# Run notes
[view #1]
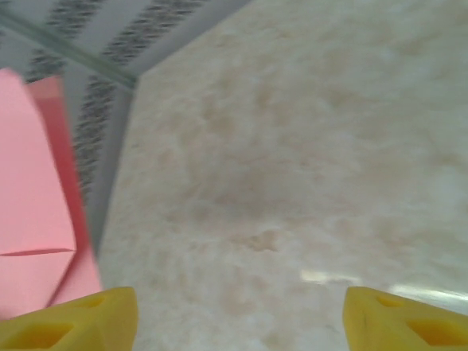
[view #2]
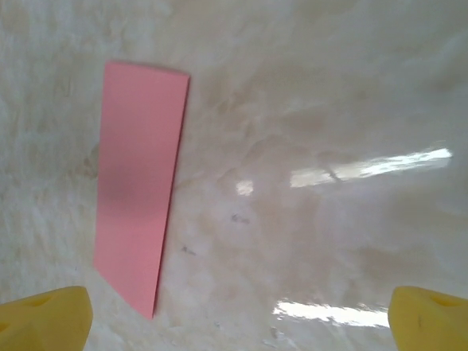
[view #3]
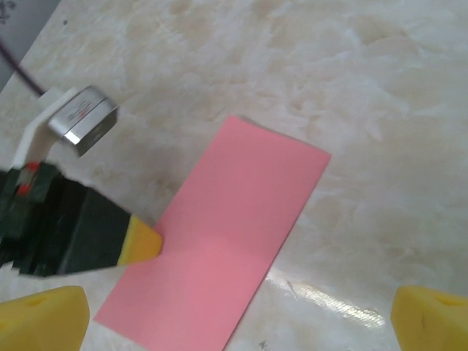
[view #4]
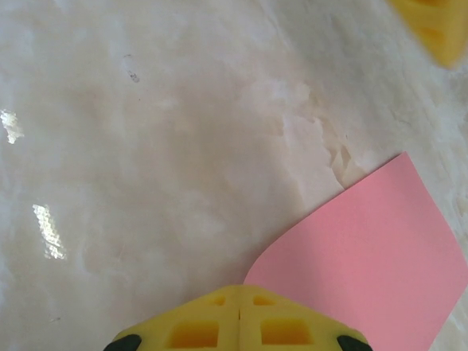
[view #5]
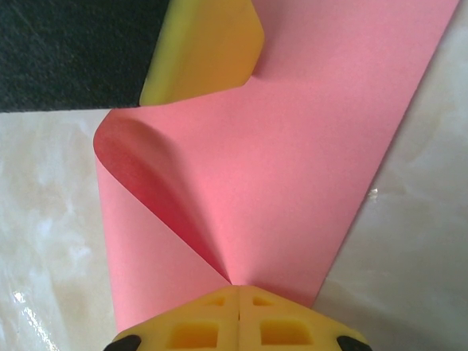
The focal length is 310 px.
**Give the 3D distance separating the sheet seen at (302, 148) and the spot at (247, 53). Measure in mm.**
29 millimetres

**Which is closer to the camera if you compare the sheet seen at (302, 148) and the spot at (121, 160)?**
the sheet seen at (302, 148)

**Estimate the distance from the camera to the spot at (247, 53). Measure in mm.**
81 millimetres

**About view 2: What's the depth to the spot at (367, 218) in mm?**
143 millimetres

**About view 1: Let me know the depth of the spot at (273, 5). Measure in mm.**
529 millimetres

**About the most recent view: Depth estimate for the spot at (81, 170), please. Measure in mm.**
139 millimetres

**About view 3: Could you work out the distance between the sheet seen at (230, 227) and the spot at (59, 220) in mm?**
118 millimetres

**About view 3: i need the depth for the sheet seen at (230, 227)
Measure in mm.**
244 millimetres

